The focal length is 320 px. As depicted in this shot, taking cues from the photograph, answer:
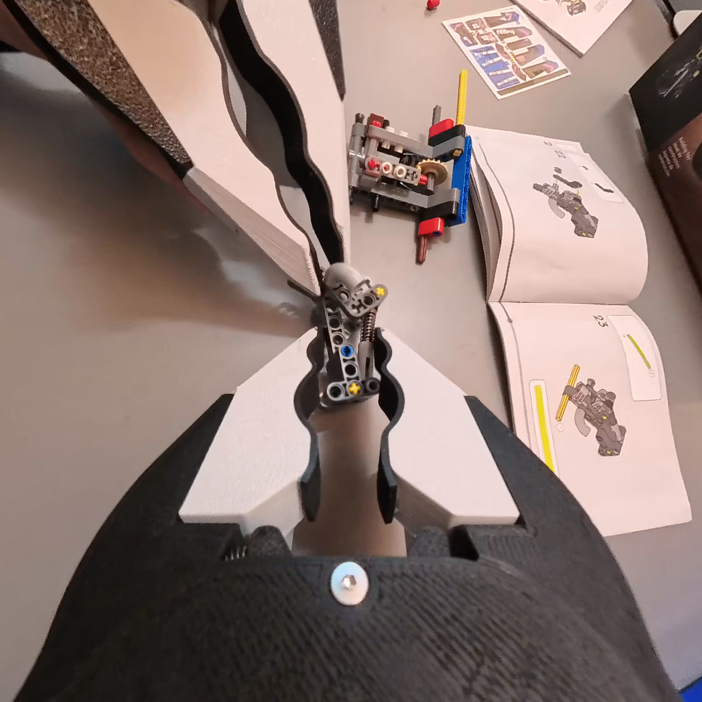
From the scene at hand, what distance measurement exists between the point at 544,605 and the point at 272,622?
4.0 centimetres

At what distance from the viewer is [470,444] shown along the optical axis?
0.256 feet

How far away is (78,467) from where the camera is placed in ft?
0.435

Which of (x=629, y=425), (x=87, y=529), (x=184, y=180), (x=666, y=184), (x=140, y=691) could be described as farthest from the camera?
(x=666, y=184)

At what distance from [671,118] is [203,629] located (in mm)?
386

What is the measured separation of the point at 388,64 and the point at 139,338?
24.8cm

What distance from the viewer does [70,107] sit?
177 mm

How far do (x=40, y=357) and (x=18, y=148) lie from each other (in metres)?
0.112

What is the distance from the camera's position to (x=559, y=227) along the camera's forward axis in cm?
19.3

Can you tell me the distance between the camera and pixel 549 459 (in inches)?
6.81

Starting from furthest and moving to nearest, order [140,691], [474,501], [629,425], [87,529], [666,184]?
[666,184], [629,425], [87,529], [474,501], [140,691]

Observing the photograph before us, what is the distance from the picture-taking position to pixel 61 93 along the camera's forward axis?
0.178 meters

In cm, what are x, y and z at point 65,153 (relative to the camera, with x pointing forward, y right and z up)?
(16.9, -14.8, 10.2)

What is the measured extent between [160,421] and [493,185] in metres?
0.222

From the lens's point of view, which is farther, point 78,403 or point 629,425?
point 629,425

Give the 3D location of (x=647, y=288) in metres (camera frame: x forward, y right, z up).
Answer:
(0.225, 0.205, 0.042)

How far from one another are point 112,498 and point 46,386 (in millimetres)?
57

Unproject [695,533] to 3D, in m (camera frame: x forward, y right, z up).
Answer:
(0.180, 0.196, -0.104)

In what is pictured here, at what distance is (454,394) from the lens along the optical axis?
0.310ft

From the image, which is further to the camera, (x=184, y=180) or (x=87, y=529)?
(x=87, y=529)

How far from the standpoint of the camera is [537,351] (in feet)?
0.605

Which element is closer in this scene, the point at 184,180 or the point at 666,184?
the point at 184,180

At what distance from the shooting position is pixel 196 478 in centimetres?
6.9
